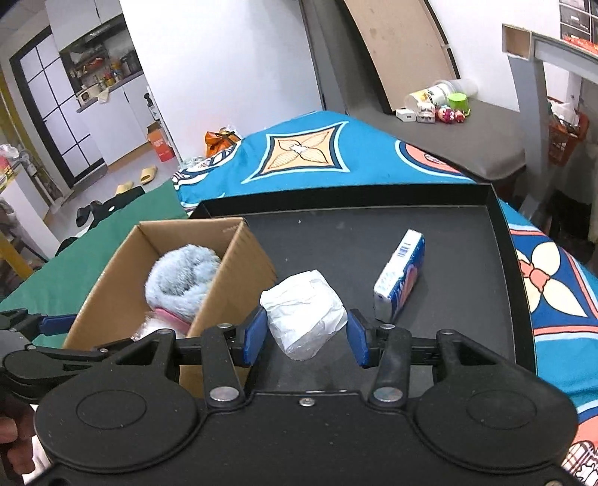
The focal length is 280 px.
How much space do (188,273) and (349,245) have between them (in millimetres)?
175

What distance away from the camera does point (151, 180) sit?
169.2 cm

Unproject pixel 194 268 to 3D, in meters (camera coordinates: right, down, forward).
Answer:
(-0.102, 0.020, 0.238)

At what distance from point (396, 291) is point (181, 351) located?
0.539 ft

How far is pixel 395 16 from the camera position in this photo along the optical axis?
579 mm

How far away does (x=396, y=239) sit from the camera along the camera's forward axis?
30.1cm

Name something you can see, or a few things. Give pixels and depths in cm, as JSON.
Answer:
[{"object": "teal patterned blanket", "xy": [373, 164], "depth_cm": 42.0}, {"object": "white wad", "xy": [302, 315], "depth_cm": 13.2}, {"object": "shallow black rimmed tray", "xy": [467, 239], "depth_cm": 27.4}]

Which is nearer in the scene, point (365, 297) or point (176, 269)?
point (176, 269)

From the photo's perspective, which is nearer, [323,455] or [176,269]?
[323,455]

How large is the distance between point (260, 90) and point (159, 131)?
90.9cm

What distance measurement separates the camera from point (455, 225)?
0.952 ft

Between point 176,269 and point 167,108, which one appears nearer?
point 176,269

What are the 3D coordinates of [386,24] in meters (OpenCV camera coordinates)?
(0.224, -0.627, 0.578)

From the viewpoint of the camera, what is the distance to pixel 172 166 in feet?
5.734

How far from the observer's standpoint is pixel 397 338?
0.086 m

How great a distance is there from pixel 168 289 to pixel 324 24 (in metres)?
0.699

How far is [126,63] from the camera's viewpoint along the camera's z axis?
5.939 feet

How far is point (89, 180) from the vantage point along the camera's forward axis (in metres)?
2.247
